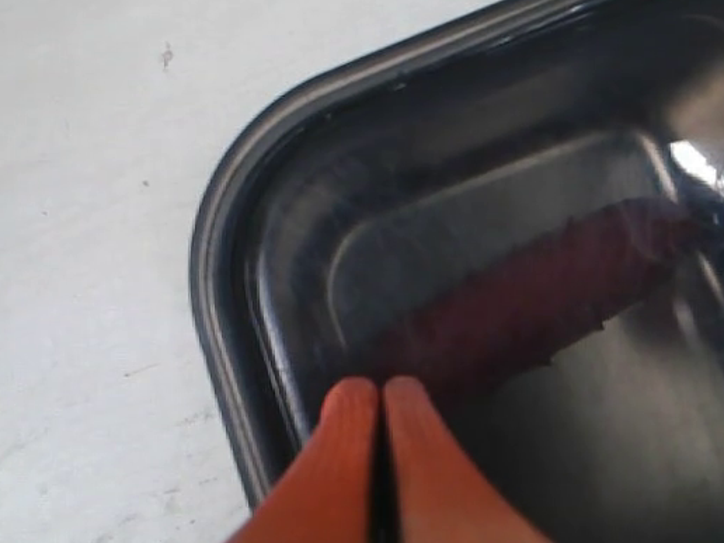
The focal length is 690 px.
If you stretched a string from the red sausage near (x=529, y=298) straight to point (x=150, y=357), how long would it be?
about 9.7 cm
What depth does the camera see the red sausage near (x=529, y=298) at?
about 16.3 cm
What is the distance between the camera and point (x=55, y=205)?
about 18.6 cm
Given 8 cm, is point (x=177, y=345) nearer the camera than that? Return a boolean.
false
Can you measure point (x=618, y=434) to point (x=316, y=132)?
about 10.1 cm
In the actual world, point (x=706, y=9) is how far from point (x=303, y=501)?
about 15.2 cm
